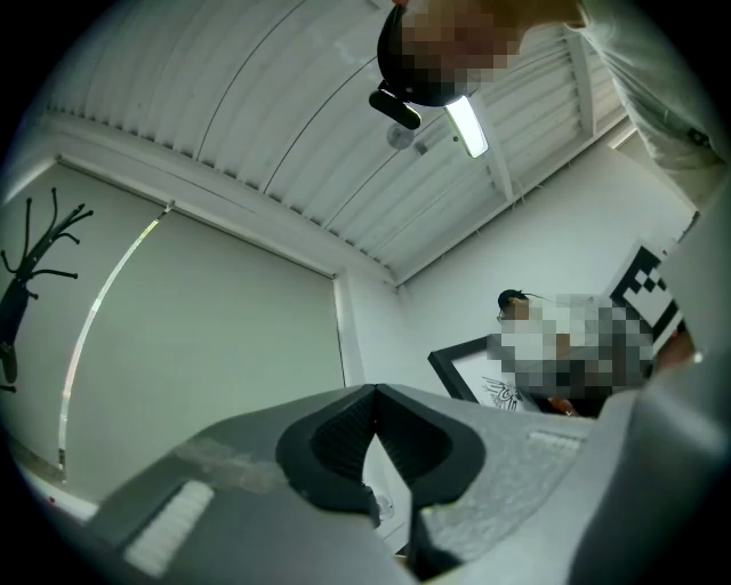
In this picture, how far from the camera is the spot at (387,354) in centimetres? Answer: 152
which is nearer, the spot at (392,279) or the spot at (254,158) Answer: spot at (254,158)
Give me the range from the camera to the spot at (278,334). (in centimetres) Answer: 112
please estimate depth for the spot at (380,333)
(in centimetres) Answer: 163
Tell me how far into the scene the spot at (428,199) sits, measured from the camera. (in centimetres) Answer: 166
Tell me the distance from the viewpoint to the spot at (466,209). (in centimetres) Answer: 181
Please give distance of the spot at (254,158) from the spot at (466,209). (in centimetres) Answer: 227
